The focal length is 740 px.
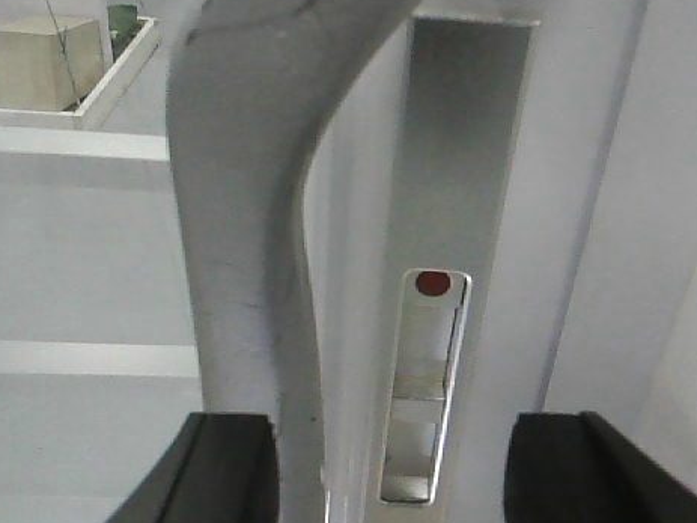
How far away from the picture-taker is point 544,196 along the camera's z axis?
0.211m

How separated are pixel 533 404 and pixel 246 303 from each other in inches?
4.77

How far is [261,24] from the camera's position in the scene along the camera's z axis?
122 millimetres

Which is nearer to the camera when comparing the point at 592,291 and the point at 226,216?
the point at 226,216

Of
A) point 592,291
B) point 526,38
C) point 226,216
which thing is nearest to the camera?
point 226,216

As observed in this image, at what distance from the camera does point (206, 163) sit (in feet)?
0.469

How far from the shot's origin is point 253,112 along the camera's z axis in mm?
134

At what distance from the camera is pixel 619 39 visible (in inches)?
7.69

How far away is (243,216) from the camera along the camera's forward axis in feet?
0.495

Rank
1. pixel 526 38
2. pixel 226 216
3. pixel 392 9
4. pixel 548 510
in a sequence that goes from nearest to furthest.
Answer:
pixel 548 510 < pixel 392 9 < pixel 226 216 < pixel 526 38

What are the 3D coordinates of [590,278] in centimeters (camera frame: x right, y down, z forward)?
(7.3, 0.5, 22.1)

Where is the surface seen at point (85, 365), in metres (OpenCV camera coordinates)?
(-0.085, 0.034, 0.248)

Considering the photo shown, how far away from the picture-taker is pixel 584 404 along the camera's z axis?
0.786 feet

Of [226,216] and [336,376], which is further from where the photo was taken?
[336,376]

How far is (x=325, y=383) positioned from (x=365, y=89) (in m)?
0.098

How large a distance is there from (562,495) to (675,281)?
0.511 ft

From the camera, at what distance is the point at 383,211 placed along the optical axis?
0.211 meters

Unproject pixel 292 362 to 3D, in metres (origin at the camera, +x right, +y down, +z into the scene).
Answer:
(-0.014, 0.024, 0.182)

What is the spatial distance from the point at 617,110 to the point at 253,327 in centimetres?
11.6

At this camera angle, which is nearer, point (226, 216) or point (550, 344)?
point (226, 216)

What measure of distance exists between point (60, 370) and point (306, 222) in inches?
3.73

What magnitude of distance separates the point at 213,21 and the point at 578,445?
0.086m

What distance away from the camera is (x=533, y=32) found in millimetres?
190
